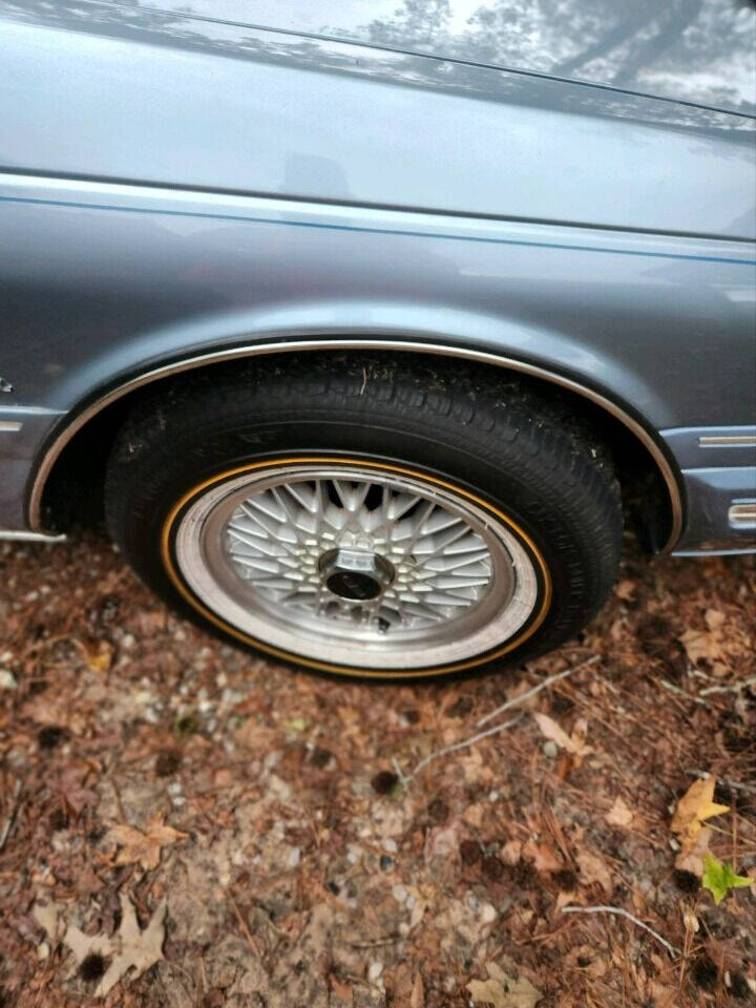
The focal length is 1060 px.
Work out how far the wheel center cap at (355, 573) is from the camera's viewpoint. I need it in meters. 1.270m
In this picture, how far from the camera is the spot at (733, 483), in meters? 1.151m
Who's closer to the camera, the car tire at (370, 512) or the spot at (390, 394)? The spot at (390, 394)
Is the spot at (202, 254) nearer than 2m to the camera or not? Yes
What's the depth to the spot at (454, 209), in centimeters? 99.0cm
